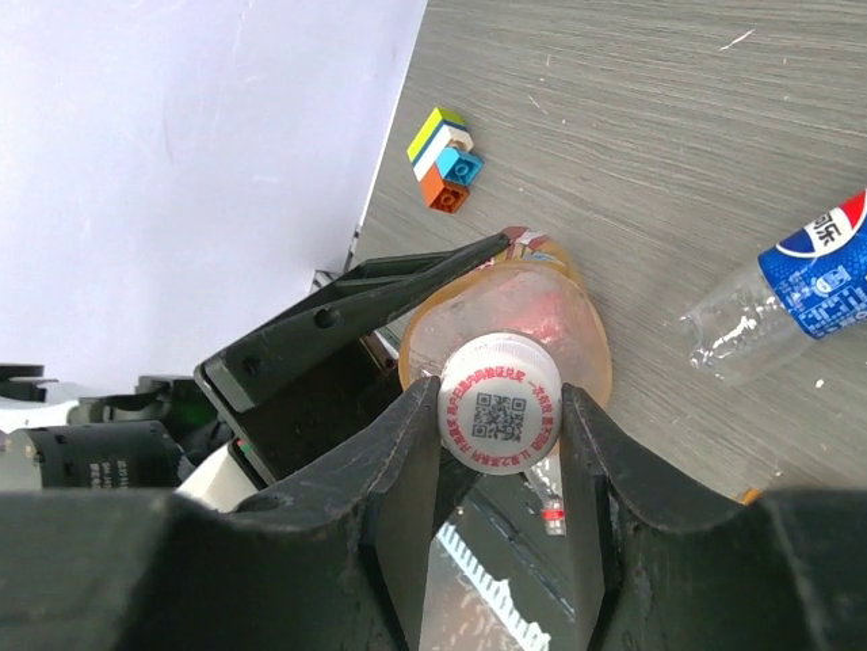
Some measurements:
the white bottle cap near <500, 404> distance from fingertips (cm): 1.6
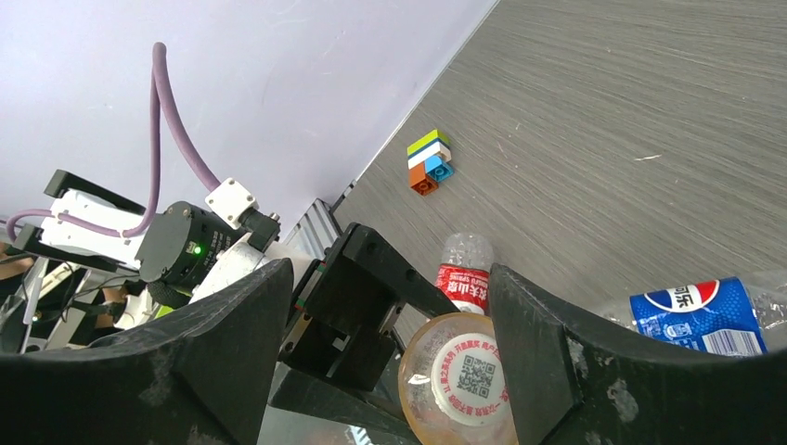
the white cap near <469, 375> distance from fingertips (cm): 4.7
